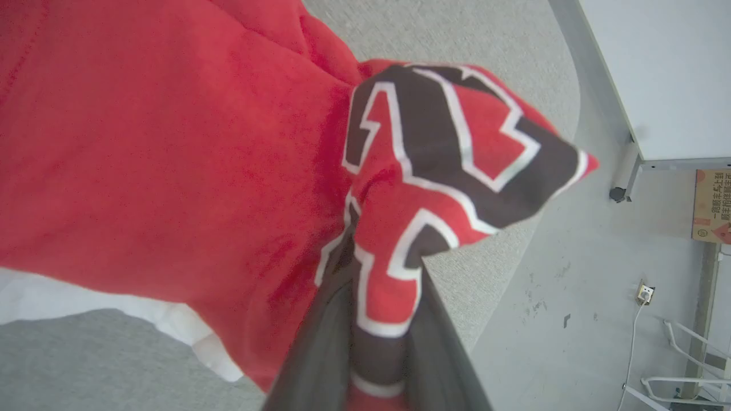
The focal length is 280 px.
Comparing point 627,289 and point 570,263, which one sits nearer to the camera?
point 570,263

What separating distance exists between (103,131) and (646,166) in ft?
5.08

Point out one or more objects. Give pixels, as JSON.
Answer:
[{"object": "black number", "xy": [445, 149]}]

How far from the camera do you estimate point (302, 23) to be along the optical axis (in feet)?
0.41

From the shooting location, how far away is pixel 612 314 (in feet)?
3.96

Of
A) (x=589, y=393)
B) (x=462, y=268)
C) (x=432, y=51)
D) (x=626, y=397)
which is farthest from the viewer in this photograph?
(x=626, y=397)

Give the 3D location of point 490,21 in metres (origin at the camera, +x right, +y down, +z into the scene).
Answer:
(0.095, -0.140, 0.214)

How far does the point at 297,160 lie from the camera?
0.12 m

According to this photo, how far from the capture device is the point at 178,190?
0.11 metres

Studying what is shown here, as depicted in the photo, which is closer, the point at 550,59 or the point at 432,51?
the point at 432,51

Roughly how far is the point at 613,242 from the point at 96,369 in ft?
5.07

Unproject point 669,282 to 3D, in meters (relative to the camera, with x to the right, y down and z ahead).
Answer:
(1.667, 0.434, 1.491)

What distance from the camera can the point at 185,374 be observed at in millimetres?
139

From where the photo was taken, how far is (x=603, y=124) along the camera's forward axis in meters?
1.04

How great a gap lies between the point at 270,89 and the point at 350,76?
0.04m

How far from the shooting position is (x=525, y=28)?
0.790 ft

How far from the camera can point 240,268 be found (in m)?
0.12

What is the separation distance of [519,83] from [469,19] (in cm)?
7.5
